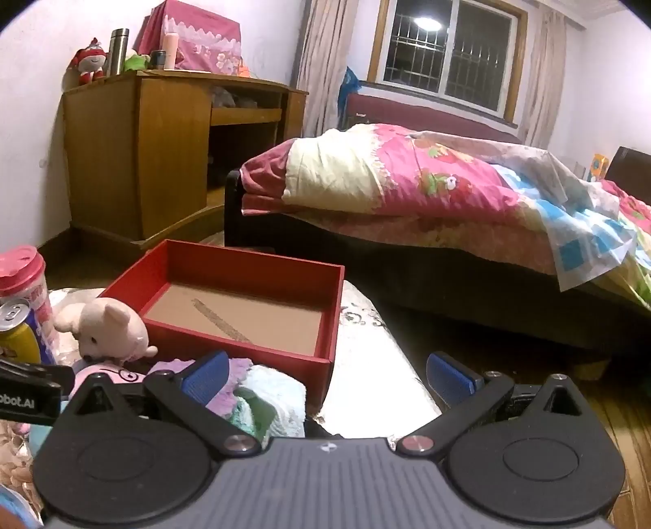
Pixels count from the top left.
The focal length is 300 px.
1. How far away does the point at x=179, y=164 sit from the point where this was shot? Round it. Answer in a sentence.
The point at x=179, y=164 appears at a camera distance of 33 inches.
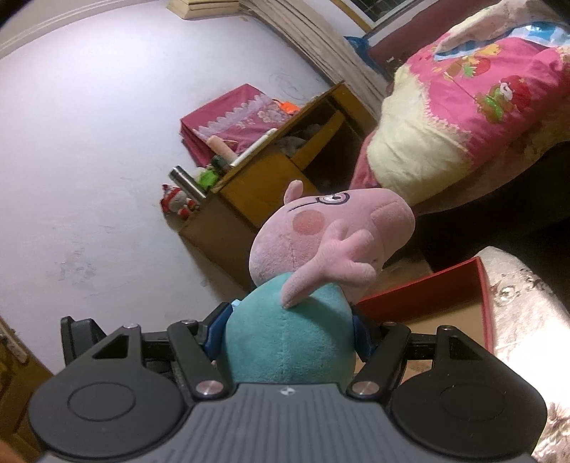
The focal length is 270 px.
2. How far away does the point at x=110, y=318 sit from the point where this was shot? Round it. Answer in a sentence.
The point at x=110, y=318 appears at a camera distance of 34 inches.
